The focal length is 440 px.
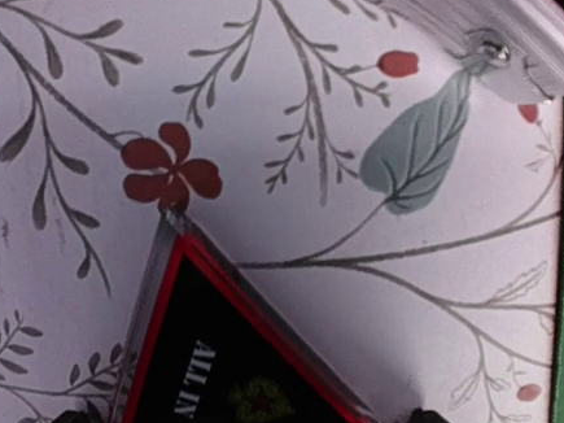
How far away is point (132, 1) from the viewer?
7.5 cm

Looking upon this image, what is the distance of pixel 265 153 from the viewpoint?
0.082 metres

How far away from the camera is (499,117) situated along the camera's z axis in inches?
3.29

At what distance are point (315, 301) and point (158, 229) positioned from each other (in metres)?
0.034

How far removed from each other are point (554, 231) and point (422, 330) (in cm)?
3.8

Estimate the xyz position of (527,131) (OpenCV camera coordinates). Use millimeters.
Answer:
(53, -17, 84)

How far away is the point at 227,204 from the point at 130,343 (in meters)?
0.036

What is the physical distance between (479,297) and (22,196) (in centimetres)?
10.0

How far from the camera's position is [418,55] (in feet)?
0.264

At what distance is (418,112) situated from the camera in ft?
0.271

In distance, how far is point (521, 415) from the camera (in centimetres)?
9.8

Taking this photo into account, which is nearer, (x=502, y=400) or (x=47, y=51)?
(x=47, y=51)

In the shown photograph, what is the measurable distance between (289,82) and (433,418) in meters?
0.077

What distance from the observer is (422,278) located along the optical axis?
8.9 centimetres

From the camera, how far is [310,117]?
0.082 meters

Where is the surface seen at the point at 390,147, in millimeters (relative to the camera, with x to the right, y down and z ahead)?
(21, -12, 83)

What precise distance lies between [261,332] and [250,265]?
0.014 m

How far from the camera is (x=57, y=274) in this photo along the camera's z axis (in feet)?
0.275

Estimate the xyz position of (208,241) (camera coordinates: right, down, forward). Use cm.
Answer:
(-1.4, 0.6, 8.5)
